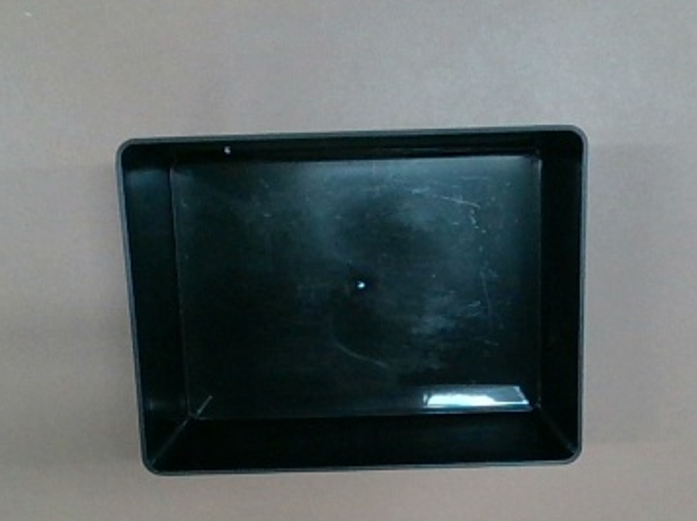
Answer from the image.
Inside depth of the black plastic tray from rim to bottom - 9.2 cm
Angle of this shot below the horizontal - 83 degrees
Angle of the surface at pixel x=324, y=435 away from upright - 2 degrees
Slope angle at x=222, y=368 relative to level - 1 degree
